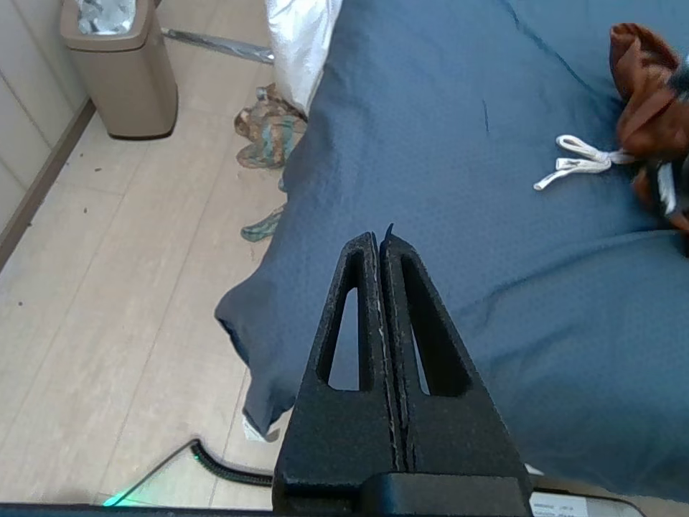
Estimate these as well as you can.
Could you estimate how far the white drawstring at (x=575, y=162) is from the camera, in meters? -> about 0.490 m
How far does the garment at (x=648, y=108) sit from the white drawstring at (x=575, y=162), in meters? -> about 0.077 m
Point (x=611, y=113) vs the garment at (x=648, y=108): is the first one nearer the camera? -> no
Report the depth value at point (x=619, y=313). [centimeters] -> about 42.8 cm
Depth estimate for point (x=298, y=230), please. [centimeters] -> about 44.7 cm
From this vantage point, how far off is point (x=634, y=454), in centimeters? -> about 44.7 cm
